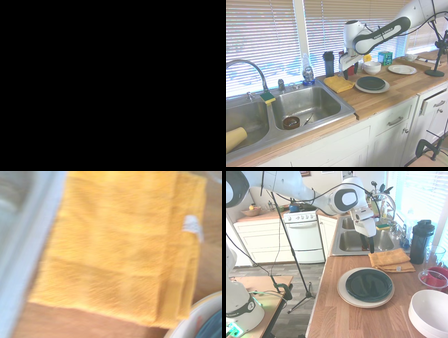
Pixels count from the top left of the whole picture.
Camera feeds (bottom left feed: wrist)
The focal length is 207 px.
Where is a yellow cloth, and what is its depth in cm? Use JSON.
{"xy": [118, 247], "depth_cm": 25.6}
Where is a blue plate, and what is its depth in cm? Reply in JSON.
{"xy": [212, 328], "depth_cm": 24.4}
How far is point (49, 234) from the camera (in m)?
0.24
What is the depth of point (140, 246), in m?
0.26
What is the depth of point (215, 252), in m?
0.29
